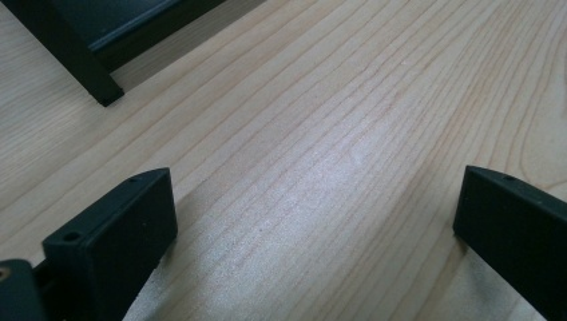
Which has the lower depth value, the rack leg at pixel [86, 74] or the surface at [294, 24]? Answer: rack leg at pixel [86, 74]
the surface at [298, 62] vs the surface at [218, 225], which is further away Answer: surface at [298, 62]
How far does the surface at [552, 22] lie from the point of view of this shot in mm? Number only. Answer: 107
I'm wondering how far the surface at [218, 225] is from the rack leg at pixel [86, 74]. Give it in mm. Number only. Answer: 54
which one is more distant the surface at [197, 157] or the surface at [334, 47] Answer: surface at [334, 47]
Tell me how far into the scene the surface at [150, 131] sits, measured from the camera. Give it in mm. Number only. Answer: 82
distance from the surface at [334, 47] to the surface at [294, 24] in mm? Number only. Answer: 18
Compute the norm of the vector from the surface at [197, 157] to the surface at [552, 22]. Give it in mm. Number only. Answer: 137
